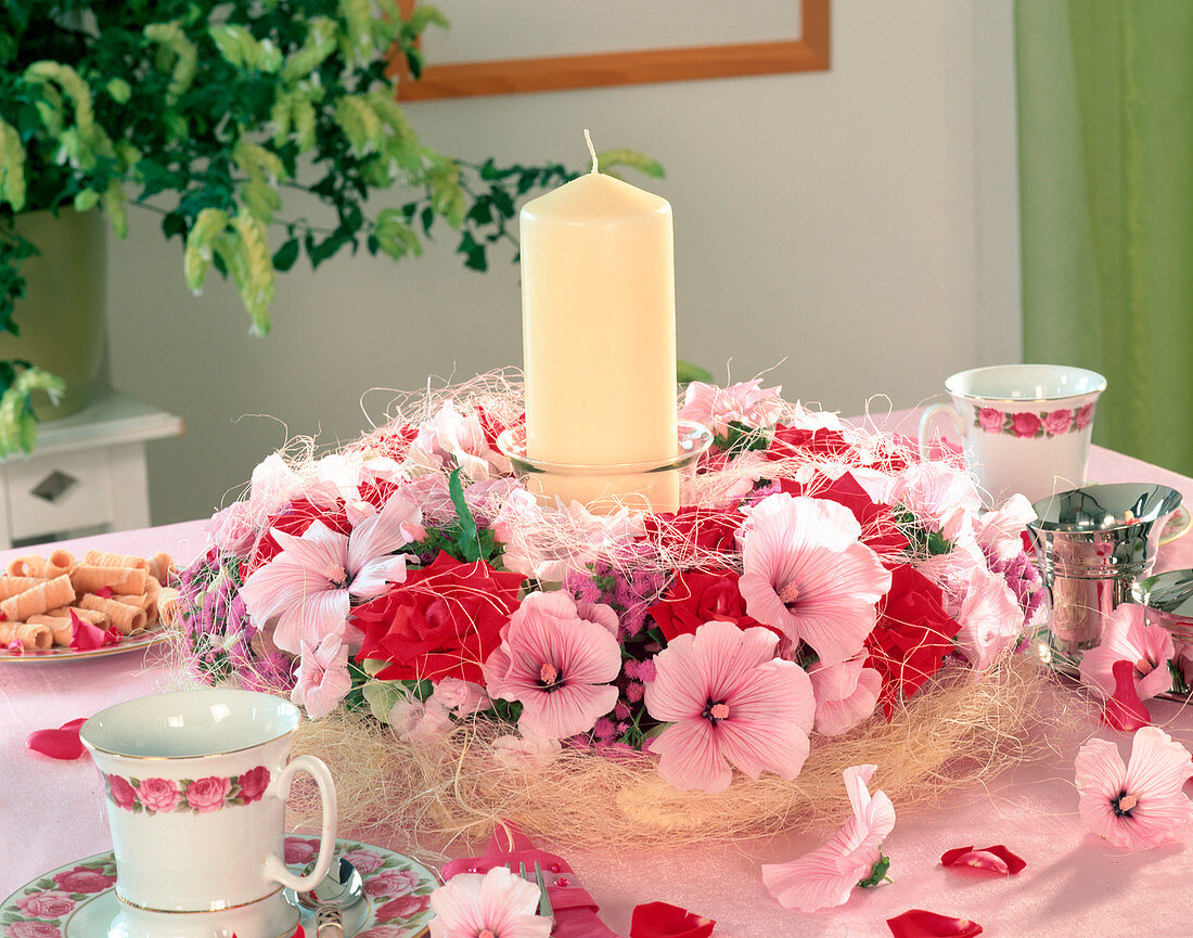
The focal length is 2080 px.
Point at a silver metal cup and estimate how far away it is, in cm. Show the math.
Position in the image: (1094, 556)
Edges: (1049, 662), (1130, 483)
Apparent size = √((1130 - 1049)² + (662 - 483)²) = 196 px
Actual size ≈ 9.4 cm
Depth = focal length × actual size / apparent size = 2080 × 9.4 / 196 = 99.8 cm
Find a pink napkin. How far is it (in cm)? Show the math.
Position in the image: (553, 875)
Edges: (489, 847), (617, 935)
Apparent size = √((617 - 489)² + (935 - 847)²) = 155 px
Actual size ≈ 6.1 cm
Depth = focal length × actual size / apparent size = 2080 × 6.1 / 155 = 81.9 cm
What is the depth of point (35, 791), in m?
0.923
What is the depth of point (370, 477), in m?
1.004
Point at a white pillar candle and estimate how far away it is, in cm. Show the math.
Position in the image: (599, 335)
Edges: (595, 161), (606, 500)
Apparent size = √((606 - 595)² + (500 - 161)²) = 339 px
Actual size ≈ 15.2 cm
Depth = focal length × actual size / apparent size = 2080 × 15.2 / 339 = 93.3 cm
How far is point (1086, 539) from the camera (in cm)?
98.8
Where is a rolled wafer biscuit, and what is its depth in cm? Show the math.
Position in the image: (107, 579)
Edges: (71, 577), (144, 581)
Apparent size = √((144 - 71)² + (581 - 577)²) = 73 px
Actual size ≈ 4.0 cm
Depth = focal length × actual size / apparent size = 2080 × 4.0 / 73 = 114.0 cm
